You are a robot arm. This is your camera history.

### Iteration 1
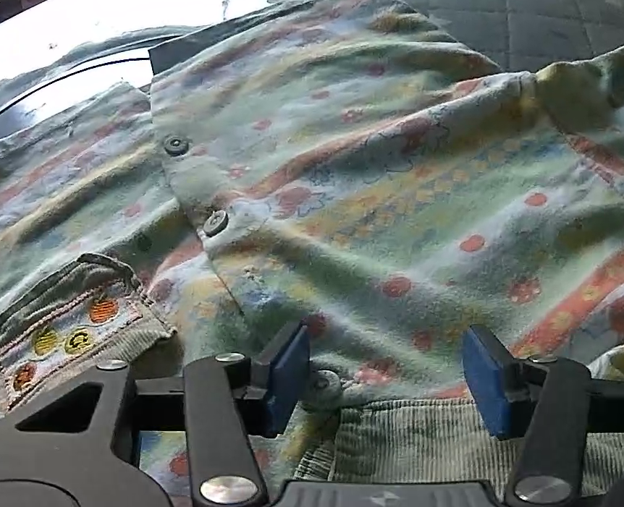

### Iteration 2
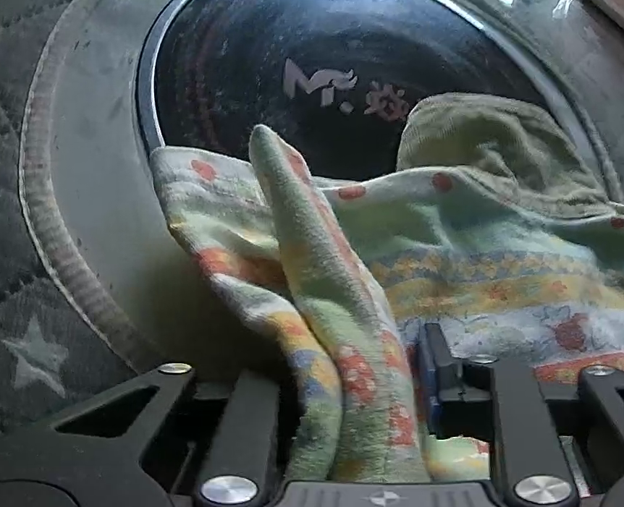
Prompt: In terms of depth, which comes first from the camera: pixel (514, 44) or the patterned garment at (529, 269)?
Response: patterned garment at (529, 269)

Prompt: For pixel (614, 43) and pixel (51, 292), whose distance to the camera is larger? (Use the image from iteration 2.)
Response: pixel (614, 43)

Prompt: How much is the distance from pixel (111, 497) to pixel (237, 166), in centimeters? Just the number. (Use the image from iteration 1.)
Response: 20.5

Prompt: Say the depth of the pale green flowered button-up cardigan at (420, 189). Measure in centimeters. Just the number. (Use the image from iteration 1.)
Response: 21.7

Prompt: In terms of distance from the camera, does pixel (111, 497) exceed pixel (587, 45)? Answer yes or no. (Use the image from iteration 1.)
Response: No.

